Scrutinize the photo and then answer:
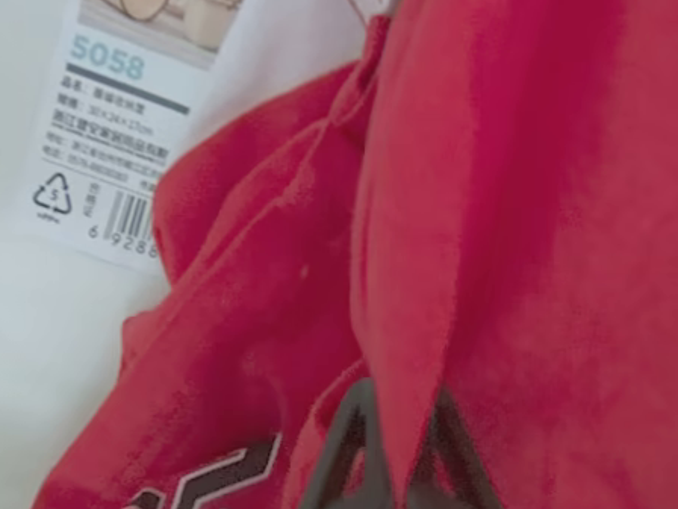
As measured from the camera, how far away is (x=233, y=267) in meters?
0.15

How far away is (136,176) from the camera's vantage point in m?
0.18

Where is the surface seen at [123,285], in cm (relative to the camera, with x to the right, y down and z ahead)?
(-5.2, 0.8, 18.4)

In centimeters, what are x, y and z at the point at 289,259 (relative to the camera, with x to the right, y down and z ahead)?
(-1.0, 0.1, 15.1)

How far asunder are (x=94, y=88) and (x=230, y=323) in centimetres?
6.7

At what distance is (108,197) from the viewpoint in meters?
0.18

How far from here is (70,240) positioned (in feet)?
0.60

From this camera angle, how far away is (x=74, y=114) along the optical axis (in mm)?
179

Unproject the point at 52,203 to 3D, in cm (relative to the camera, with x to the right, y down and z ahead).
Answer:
(-6.8, -1.2, 18.2)

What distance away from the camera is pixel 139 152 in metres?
0.18

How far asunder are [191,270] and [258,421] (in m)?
0.04

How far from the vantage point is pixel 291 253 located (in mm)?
151

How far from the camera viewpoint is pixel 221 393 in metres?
0.16

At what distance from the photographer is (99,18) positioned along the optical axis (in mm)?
176
